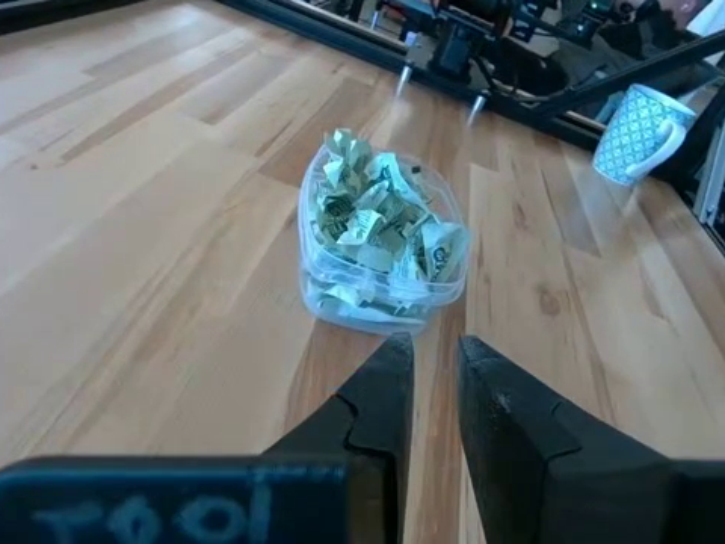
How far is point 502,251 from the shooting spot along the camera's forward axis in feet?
1.279

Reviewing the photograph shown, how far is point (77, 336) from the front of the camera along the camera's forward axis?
0.730 feet

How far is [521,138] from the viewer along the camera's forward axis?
0.628 meters

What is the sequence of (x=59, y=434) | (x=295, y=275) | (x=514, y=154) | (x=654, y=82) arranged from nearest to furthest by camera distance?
(x=59, y=434) → (x=295, y=275) → (x=514, y=154) → (x=654, y=82)

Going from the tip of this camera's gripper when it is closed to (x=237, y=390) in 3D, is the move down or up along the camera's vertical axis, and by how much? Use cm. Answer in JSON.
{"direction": "down", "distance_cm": 3.3}

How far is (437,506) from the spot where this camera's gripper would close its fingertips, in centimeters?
12.8

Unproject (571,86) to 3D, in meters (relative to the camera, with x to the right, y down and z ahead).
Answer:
(0.291, -0.257, 0.660)

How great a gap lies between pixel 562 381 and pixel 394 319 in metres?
0.115

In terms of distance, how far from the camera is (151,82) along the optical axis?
1.415ft

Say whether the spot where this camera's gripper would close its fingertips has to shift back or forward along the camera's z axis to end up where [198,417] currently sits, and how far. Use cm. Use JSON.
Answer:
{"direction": "forward", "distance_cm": 10.0}

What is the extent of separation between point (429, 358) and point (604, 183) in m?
0.452

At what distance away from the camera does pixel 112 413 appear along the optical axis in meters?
0.200

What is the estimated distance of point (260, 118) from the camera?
17.41 inches

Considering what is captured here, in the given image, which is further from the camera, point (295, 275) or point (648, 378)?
point (648, 378)

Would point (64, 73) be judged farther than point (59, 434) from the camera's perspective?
Yes

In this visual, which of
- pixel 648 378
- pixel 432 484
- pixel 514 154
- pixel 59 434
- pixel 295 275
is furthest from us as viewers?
pixel 514 154

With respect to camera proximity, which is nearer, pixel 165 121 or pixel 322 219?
pixel 322 219

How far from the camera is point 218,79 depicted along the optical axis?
1.563ft

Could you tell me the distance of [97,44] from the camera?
1.491 ft

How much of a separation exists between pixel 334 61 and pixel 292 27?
101mm

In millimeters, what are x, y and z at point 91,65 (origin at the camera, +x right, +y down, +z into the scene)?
(-225, -172, 421)

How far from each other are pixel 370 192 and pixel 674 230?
17.75 inches

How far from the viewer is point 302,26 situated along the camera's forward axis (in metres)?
0.677

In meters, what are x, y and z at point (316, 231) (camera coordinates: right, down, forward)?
(-0.023, -0.021, 0.256)

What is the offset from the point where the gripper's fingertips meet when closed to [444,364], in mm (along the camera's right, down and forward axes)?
(29, 32, 164)

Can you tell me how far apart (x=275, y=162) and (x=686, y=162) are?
1.925ft

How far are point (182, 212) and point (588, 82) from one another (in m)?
0.587
